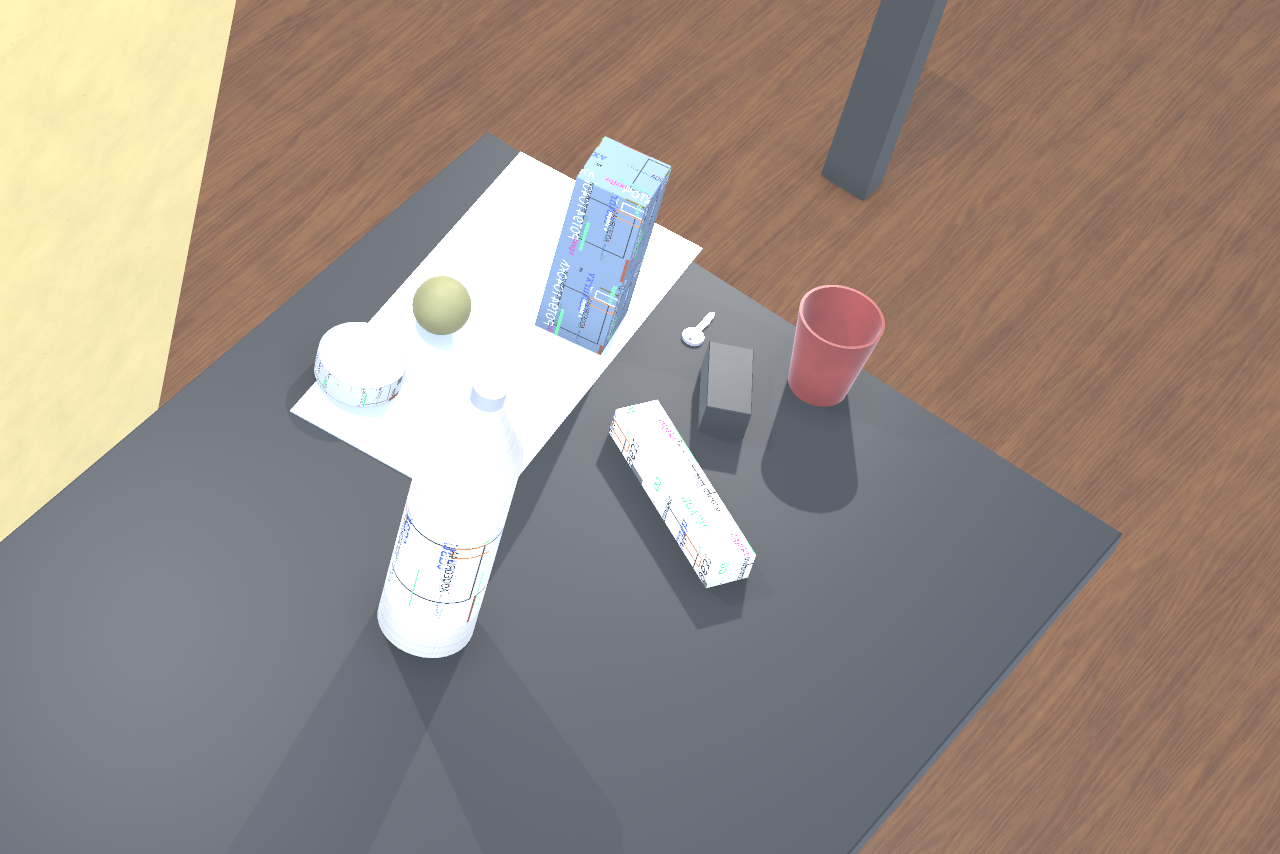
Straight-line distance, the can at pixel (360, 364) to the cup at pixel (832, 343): 0.45 metres.
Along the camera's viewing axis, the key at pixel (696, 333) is 3.90 metres out.
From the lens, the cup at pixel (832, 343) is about 3.80 metres away.
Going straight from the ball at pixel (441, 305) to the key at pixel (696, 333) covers 0.27 metres.
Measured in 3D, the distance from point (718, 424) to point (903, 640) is 0.29 metres.
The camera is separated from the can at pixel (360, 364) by 3.73 metres.
